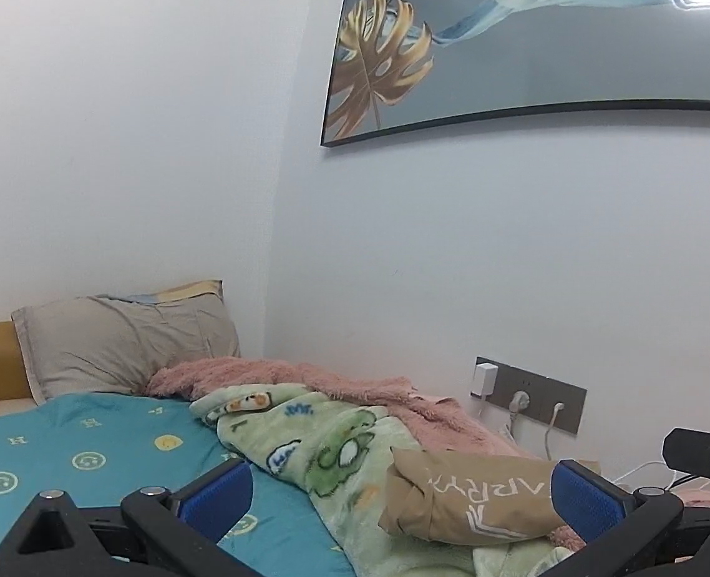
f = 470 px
what is distance of pixel [85, 265] to the camera
around 131 centimetres
If I'm looking through this camera, how far away is the grey pillow near [118, 343]? If it isn't there, say unknown.
around 121 centimetres
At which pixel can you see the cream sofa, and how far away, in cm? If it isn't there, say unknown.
unknown
Is the gap between the camera and the teal patterned sheet near [62, 453] smaller than 200 centimetres? If it isn't there, say unknown.
yes
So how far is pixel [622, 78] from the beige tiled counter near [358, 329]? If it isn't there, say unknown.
unknown
Locate a green cartoon-print blanket and estimate the distance from the camera (cm). If it isn't there, say unknown.
[330, 441], 83 centimetres
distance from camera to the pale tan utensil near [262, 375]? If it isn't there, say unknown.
unknown
